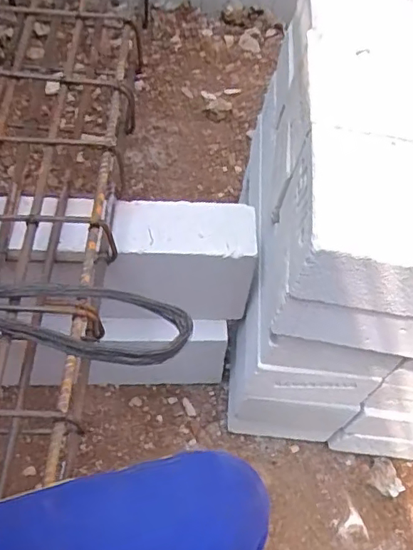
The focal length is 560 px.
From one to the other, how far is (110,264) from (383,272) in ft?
1.26

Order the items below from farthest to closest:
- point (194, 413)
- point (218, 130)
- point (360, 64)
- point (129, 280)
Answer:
point (218, 130) > point (194, 413) > point (129, 280) > point (360, 64)

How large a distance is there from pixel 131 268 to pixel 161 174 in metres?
0.66

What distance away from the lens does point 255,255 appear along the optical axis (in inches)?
32.54

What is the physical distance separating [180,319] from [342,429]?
1.578 feet

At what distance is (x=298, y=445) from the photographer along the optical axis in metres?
1.08

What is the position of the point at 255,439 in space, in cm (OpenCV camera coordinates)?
(9.6, 32.5, 107.2)

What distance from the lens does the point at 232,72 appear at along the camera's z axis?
63.58 inches

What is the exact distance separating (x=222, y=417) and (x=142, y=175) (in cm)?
65.8

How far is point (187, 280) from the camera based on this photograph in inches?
34.03

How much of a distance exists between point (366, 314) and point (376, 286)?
0.207 feet

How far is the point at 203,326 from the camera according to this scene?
0.96m

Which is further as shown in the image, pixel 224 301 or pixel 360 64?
pixel 224 301

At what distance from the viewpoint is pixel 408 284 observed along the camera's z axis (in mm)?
607

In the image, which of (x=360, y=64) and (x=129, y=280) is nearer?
(x=360, y=64)

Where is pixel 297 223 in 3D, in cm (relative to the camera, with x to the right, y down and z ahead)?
(10.9, -5.9, 67.0)

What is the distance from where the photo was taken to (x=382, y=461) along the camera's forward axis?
107.7 centimetres

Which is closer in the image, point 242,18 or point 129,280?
point 129,280

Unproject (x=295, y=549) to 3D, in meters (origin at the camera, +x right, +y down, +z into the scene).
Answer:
(0.162, 0.498, 0.970)

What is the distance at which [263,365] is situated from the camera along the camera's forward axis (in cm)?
82.0

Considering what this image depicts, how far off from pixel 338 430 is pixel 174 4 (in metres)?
1.30

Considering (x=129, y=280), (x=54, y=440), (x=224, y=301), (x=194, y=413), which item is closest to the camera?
(x=54, y=440)

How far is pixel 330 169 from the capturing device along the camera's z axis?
0.64m
